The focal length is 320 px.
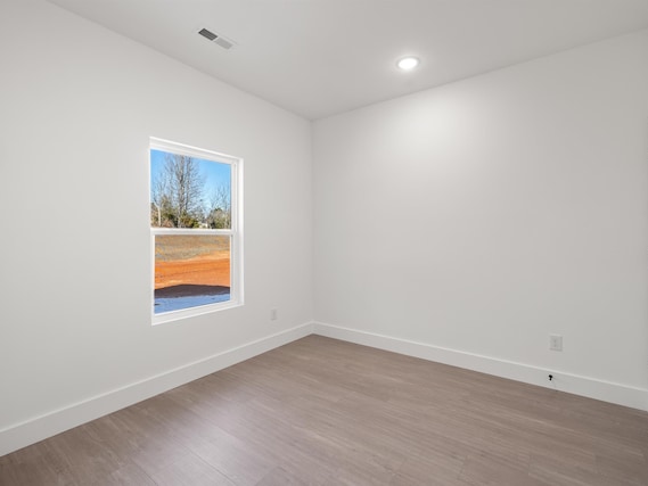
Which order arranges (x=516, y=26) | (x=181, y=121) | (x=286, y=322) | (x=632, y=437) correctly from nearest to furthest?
(x=632, y=437)
(x=516, y=26)
(x=181, y=121)
(x=286, y=322)

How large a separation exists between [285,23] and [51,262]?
7.67ft

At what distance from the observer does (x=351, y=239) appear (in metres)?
3.98

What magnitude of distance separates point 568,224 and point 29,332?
4.03m

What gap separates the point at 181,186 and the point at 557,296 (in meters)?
3.52

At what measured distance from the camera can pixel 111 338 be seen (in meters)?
2.49

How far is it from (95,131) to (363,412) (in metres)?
2.87

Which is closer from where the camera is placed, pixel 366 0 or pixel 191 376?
pixel 366 0

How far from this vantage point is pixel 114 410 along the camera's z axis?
8.08 ft

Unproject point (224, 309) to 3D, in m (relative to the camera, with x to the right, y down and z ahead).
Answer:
(-1.01, 0.68, 3.31)

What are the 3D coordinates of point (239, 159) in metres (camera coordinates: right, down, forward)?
(-0.90, -0.90, 3.49)

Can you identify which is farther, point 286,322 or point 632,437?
point 286,322

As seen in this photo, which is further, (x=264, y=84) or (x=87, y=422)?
(x=264, y=84)

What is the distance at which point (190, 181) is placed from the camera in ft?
10.4

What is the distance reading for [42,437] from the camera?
215cm

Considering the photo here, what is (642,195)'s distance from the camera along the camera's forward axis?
90.6 inches

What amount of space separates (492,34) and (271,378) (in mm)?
3420

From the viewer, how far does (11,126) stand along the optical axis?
6.81 feet

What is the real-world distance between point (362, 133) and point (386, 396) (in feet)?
9.40

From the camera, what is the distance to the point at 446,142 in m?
3.21

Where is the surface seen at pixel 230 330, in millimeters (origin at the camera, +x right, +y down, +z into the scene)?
(-959, 908, 3346)

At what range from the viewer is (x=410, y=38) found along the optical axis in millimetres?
2494

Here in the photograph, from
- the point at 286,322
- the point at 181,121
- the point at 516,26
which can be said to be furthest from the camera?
the point at 286,322
